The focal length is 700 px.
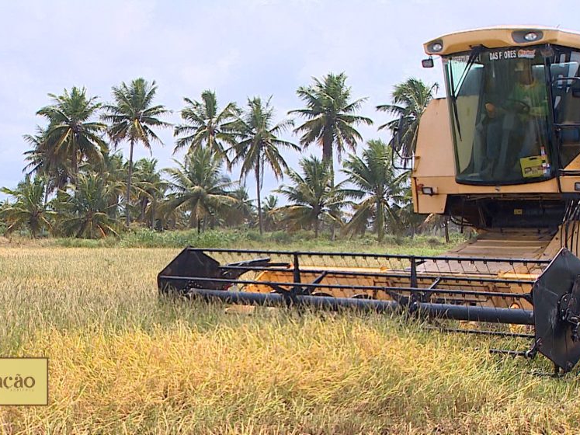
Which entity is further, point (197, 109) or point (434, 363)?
point (197, 109)

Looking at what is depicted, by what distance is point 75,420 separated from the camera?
3169 millimetres

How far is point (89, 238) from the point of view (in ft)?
103

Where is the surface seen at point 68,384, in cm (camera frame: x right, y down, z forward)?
(-110, 84, 350)

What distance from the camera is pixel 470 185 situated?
21.2 ft

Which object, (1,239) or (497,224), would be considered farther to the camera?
(1,239)

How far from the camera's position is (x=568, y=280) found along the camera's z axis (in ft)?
14.7

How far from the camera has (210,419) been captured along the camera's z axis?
3.18m

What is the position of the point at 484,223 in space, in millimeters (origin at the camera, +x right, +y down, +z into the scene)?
(1995, 60, 7167)

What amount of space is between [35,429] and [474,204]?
508 cm

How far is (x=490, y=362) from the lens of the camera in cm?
437

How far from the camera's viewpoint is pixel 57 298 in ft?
22.4

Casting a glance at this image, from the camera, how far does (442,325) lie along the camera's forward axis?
4.79 m

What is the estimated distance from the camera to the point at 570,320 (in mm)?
4337

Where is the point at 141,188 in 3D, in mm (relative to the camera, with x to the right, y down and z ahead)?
(-9384, -1842, 44352)

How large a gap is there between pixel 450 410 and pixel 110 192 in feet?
109

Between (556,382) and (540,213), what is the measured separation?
2.90 metres

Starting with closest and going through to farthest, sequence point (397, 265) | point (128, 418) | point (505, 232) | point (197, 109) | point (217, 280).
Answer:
point (128, 418) → point (217, 280) → point (505, 232) → point (397, 265) → point (197, 109)

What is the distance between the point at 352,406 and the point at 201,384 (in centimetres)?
77

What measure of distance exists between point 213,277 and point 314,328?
1911mm

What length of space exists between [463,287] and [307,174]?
27.4 m

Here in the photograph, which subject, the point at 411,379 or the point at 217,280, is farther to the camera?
the point at 217,280

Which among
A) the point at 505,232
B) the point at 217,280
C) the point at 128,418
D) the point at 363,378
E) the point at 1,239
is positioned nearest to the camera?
the point at 128,418
